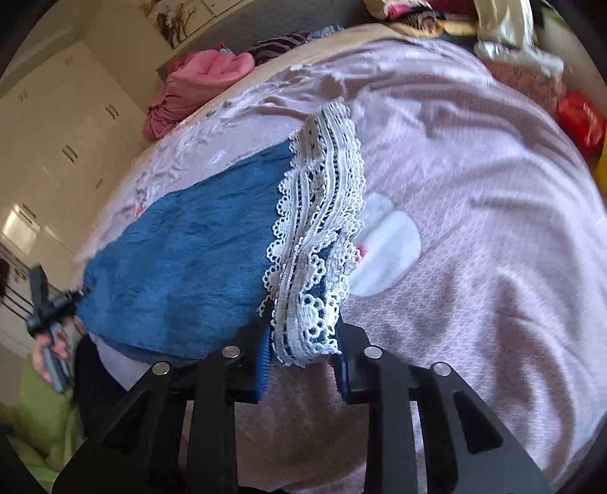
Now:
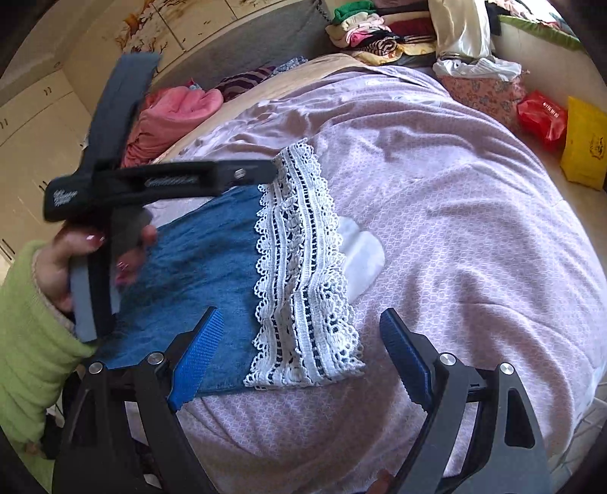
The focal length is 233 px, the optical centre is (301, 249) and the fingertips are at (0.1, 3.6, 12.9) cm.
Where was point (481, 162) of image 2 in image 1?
[530, 154]
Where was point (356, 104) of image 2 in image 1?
[396, 73]
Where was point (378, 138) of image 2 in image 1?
[419, 111]
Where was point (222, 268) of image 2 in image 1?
[237, 229]
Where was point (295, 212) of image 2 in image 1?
[320, 173]
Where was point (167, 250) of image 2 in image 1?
[185, 211]
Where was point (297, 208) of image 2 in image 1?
[323, 168]
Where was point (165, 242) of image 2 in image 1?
[184, 203]
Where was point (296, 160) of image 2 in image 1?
[330, 120]
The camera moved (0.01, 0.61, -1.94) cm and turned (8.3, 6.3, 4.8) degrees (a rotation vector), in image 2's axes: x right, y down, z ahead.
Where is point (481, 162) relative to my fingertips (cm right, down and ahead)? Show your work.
In image 1: (530, 154)
Lens distortion: too large to triangulate
Depth by eye ≈ 14.6 cm
Right of the camera ≈ 15.5 cm
Down from the camera ≈ -7.5 cm
Offset = (right, down, depth) − fingertips = (15.5, -7.5, 14.6) − (0.1, 3.6, 12.9) = (15.4, -11.1, 1.7) cm
Would closing now pinch that exact spot? no
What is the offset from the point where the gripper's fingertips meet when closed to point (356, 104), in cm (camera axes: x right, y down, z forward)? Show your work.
In image 1: (396, 73)
Lens distortion: too large to triangulate
Depth by eye ≈ 24.4 cm
Right of the camera ≈ 6.8 cm
Down from the camera ≈ -18.0 cm
Offset = (right, down, depth) − fingertips = (6.8, -18.0, 24.4) − (0.1, 3.6, 12.9) = (6.7, -21.6, 11.5) cm
Would closing now pinch that exact spot? no
